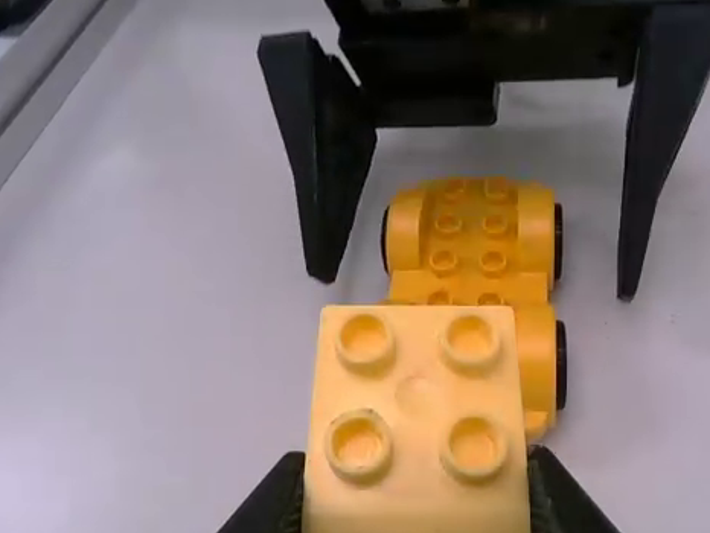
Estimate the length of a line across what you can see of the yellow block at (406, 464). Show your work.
Real size ≈ 3.2 cm
Edge pixels: (307, 464), (526, 464)
Apparent size = 526 - 307 = 219 px
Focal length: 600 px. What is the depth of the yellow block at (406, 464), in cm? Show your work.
Depth = focal length · real size / apparent size = 600 · 3.2 / 219 = 8.8 cm
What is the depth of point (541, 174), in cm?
24.7
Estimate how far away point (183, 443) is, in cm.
19.8
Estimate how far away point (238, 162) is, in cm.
28.5
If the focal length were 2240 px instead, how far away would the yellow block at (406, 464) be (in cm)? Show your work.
Depth = focal length · real size / apparent size = 2240 · 3.2 / 219 = 32.7 cm
